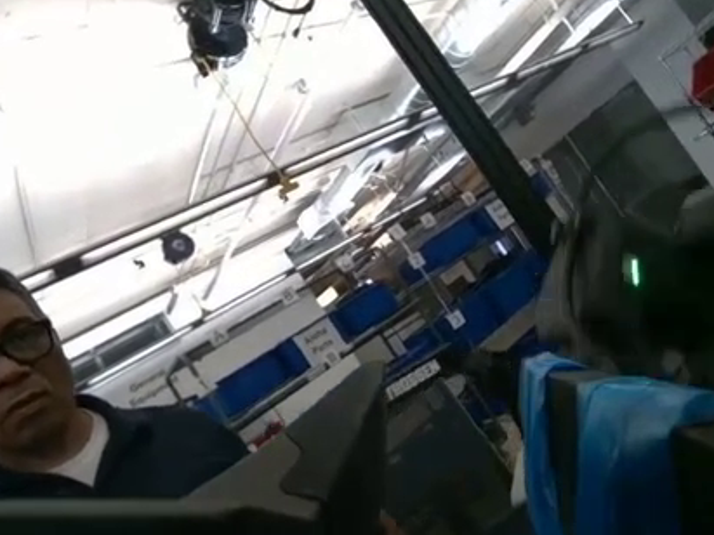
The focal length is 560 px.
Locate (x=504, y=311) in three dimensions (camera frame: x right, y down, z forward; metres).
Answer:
(1.033, 0.310, 3.836)

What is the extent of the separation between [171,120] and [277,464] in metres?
3.91

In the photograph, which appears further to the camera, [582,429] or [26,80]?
[26,80]

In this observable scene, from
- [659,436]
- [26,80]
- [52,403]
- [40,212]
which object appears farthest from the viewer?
[40,212]

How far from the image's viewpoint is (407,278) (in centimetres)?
386.3

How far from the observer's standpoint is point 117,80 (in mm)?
3153

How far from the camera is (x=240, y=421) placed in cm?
311.1

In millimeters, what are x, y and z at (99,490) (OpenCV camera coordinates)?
(-295, 258, 657)

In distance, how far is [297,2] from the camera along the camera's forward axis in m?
2.94

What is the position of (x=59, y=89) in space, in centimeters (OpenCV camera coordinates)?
(-151.1, -90.8, 298.9)

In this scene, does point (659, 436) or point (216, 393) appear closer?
point (659, 436)

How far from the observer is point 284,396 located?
325.5cm

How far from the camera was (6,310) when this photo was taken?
631 millimetres

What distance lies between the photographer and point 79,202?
3833 mm

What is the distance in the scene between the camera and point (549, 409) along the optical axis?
84 mm

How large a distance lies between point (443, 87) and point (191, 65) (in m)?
3.06

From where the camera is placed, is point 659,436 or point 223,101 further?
point 223,101

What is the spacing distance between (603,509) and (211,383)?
130.49 inches

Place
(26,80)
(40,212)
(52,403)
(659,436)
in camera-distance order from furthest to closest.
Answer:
(40,212) → (26,80) → (52,403) → (659,436)

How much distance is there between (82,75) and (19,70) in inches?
11.46

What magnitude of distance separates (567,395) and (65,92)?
344.4cm

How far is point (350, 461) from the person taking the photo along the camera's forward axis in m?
0.07

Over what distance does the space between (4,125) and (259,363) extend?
179.6cm
